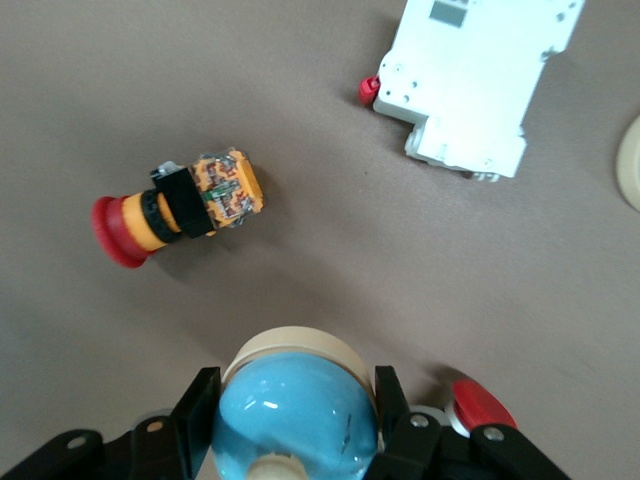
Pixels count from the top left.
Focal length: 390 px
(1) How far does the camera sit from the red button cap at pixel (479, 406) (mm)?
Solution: 195 mm
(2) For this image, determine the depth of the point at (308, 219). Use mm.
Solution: 208 mm
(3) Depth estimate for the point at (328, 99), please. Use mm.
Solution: 195 mm
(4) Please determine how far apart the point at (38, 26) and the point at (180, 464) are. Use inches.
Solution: 8.8 in
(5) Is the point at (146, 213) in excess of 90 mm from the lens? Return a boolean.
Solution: True
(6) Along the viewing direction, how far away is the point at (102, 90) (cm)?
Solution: 20.0 cm
